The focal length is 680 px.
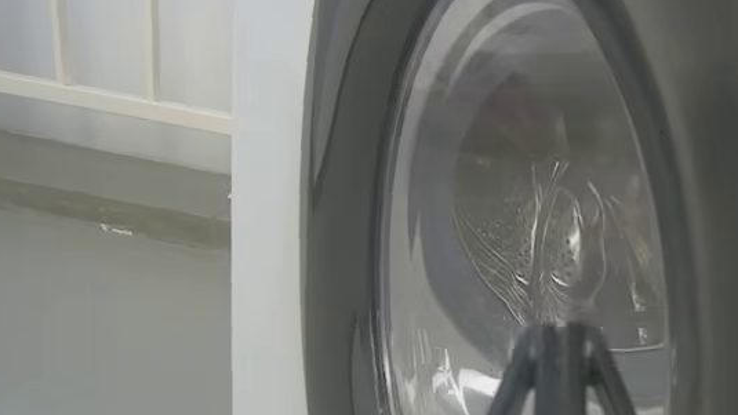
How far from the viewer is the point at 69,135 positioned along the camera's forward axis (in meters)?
1.445

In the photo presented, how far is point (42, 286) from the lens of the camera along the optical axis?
4.017 feet

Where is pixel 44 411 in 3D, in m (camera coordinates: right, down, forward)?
(-0.393, 0.257, 0.952)

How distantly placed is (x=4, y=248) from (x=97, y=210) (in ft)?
0.514

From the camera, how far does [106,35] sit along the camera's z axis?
1272mm

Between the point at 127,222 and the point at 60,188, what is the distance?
0.119m

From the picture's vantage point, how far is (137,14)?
1241 mm

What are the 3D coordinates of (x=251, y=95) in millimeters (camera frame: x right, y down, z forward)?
(-74, -74, 486)

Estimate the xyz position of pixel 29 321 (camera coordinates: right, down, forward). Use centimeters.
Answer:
(-48.1, 17.1, 112.9)

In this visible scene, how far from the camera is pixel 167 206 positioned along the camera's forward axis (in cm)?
129.0

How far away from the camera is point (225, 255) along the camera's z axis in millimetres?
1350

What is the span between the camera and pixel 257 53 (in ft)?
1.549

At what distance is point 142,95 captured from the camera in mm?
1297

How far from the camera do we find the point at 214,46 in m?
1.200
